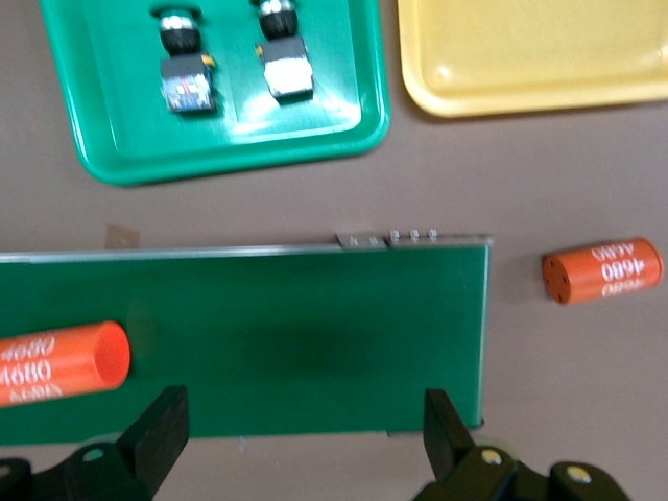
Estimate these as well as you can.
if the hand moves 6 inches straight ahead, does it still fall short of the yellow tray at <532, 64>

yes

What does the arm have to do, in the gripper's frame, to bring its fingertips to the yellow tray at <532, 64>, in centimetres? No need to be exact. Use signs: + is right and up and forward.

[18, 20, 20]

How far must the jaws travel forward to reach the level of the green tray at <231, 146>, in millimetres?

196

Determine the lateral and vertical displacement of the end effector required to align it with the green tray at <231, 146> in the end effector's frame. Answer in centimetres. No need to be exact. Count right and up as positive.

[-8, 13]

